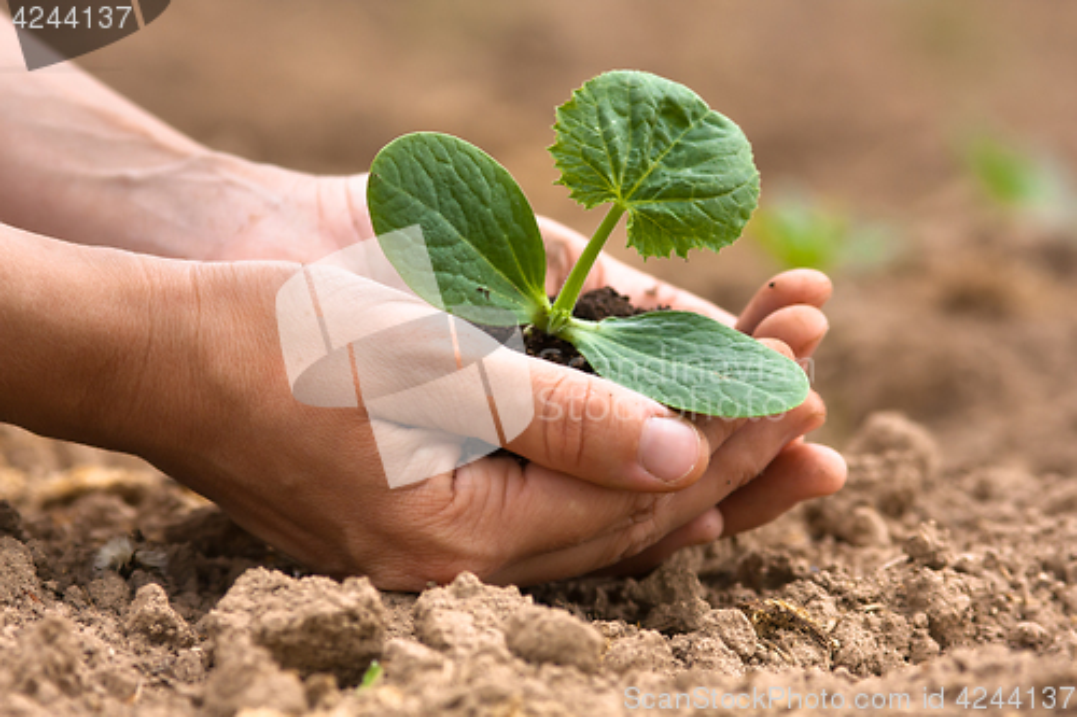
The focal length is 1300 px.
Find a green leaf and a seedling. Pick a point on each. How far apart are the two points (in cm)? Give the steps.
Green leaf: pixel (692, 364), depth ≈ 31.4 cm
Seedling: pixel (625, 175), depth ≈ 32.2 cm
Offset in the image plane ≈ 5.0 cm
Depth offset = 32.2 − 31.4 = 0.8 cm
Distance = √(offset in the image plane² + depth offset²) = √(5.0² + 0.8²) = 5.1 cm
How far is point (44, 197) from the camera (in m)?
0.404
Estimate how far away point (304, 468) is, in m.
0.306
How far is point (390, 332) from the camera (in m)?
0.301
